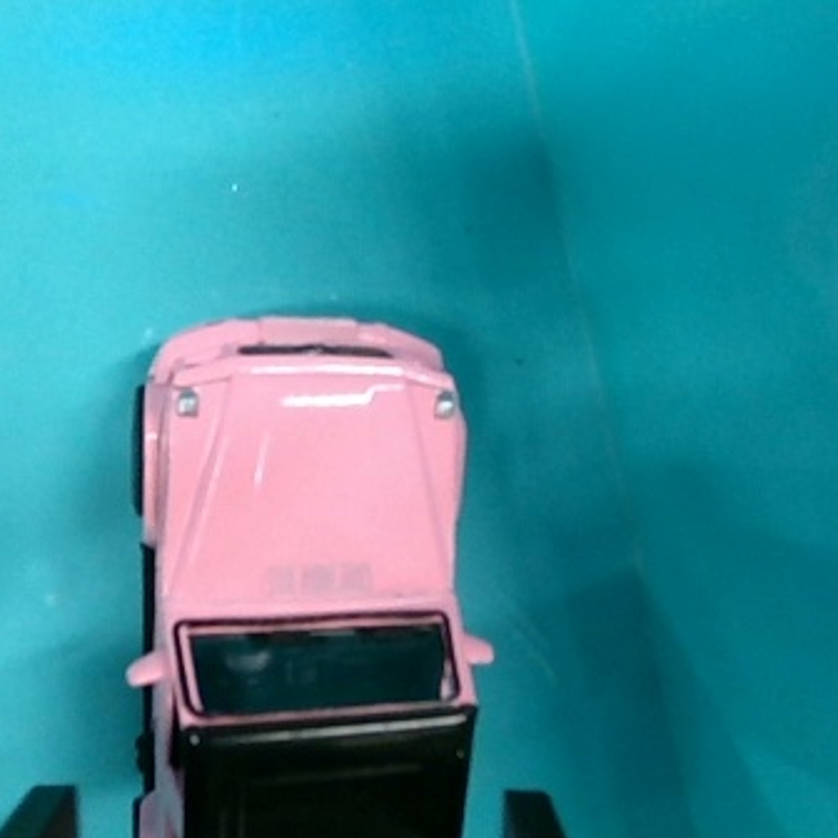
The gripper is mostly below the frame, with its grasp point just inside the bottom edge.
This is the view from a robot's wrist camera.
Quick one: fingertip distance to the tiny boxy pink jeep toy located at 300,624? 4.7cm
